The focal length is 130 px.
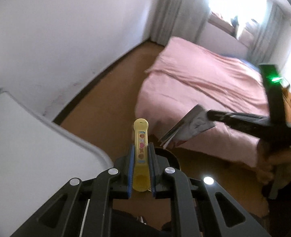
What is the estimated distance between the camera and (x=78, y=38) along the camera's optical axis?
2.127ft

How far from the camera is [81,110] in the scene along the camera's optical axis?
0.985 metres

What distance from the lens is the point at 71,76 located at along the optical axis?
794 mm

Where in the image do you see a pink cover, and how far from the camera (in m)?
(206, 98), 0.794 m

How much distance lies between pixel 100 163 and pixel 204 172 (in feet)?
3.250

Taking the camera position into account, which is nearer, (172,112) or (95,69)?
(172,112)

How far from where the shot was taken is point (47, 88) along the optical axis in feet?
1.926

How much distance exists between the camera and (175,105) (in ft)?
2.020

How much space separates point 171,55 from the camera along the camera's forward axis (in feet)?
3.623

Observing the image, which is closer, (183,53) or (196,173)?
(196,173)

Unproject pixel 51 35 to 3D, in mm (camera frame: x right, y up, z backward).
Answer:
(-503, 448, -412)

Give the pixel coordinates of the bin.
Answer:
[170, 157]

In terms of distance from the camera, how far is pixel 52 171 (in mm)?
126

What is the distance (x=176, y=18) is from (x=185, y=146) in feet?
8.721

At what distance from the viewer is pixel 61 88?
73.1 centimetres

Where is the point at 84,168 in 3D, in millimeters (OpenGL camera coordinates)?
(-82, -68, -145)

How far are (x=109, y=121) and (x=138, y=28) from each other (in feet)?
5.153

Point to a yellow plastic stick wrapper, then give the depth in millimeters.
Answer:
(141, 141), 122 millimeters

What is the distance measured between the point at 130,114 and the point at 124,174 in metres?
1.026

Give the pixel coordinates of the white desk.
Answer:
(27, 139)

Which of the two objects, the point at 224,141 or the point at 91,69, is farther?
the point at 91,69
